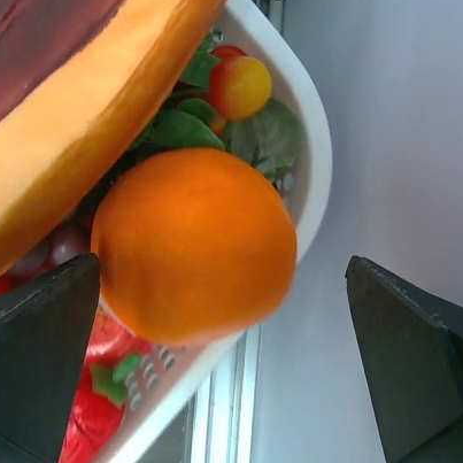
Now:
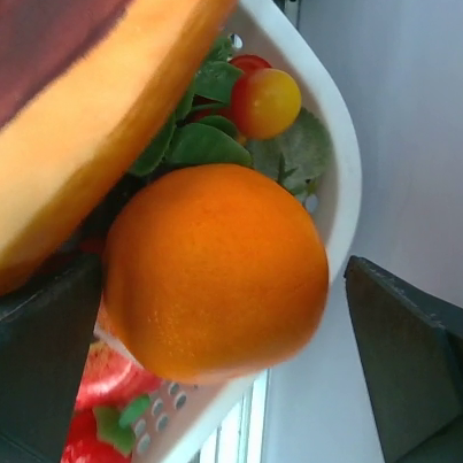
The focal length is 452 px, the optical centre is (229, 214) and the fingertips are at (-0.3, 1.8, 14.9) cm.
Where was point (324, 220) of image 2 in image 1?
[298, 200]
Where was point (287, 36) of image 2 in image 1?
[263, 29]
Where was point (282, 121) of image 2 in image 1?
[255, 102]
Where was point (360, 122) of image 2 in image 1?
[334, 115]
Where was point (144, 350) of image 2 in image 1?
[135, 318]
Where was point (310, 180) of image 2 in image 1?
[280, 169]
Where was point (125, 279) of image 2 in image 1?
[118, 251]
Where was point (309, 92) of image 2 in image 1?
[283, 81]
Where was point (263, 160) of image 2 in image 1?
[240, 147]
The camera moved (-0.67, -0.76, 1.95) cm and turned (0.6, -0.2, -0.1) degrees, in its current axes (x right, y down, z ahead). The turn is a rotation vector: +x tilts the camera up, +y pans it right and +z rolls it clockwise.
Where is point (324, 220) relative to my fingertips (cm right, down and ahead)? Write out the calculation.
In image 1: (298, 200)
Lens distortion: small
Corrected for the turn = (298, 200) rotated by (-0.6, 0.2, 0.1) degrees = (300, 205)
Parallax in x = 300 - 324 = -24 px
Pixels from centre = 300 - 229 = 71 px
Depth = (focal length * move right - pixels from centre * move ahead) / parallax = (452 * (-0.67) - 71 * 1.95) / (-24) = (-302.84 - 138.45) / (-24) = -441.29 / (-24) = 18.4 cm
Right of the camera = (x - centre x) * depth / focal length = (324 - 229) * 18.4 / 452 = 3.9 cm
Down from the camera = (y - centre y) * depth / focal length = (220 - 214) * 18.4 / 452 = 0.2 cm
Offset = (right, down, depth) - fingertips = (3.9, 0.2, 18.4) - (-0.3, 1.8, 14.9) = (4.2, -1.6, 3.5) cm
Between the fingers? no
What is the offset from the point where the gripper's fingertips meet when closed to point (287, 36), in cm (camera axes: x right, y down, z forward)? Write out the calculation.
In image 1: (263, 29)
Lens distortion: small
Corrected for the turn = (263, 29) rotated by (-0.6, 0.2, 0.1) degrees = (265, 35)
Parallax in x = 265 - 287 = -22 px
Pixels from centre = 265 - 229 = 36 px
Depth = (focal length * move right - pixels from centre * move ahead) / parallax = (452 * (-0.67) - 36 * 1.95) / (-22) = (-302.84 - 70.2) / (-22) = -373.04 / (-22) = 17.0 cm
Right of the camera = (x - centre x) * depth / focal length = (287 - 229) * 17.0 / 452 = 2.2 cm
Down from the camera = (y - centre y) * depth / focal length = (36 - 214) * 17.0 / 452 = -6.7 cm
Offset = (right, down, depth) - fingertips = (2.2, -6.7, 17.0) - (-0.3, 1.8, 14.9) = (2.5, -8.5, 2.1) cm
Between the fingers? no
